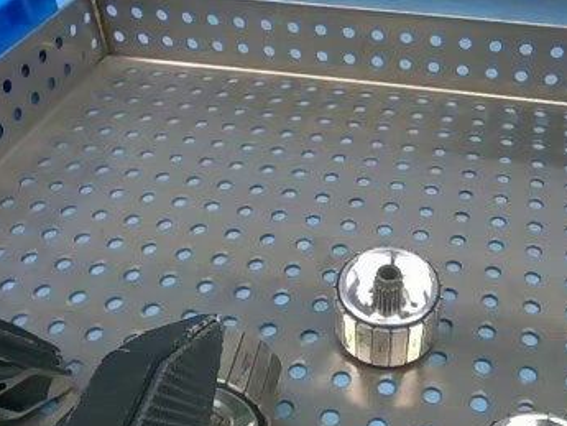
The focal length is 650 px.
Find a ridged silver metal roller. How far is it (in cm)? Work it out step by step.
Pixel: (388, 287)
Endpoints: (387, 247), (387, 365)
Apparent span = 365 - 247 = 118 px
True span: about 4.2 cm
Depth = focal length * true span / apparent span = 650 * 4.2 / 118 = 23.1 cm
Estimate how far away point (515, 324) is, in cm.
24.8
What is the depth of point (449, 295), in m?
0.261
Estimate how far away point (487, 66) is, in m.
0.351
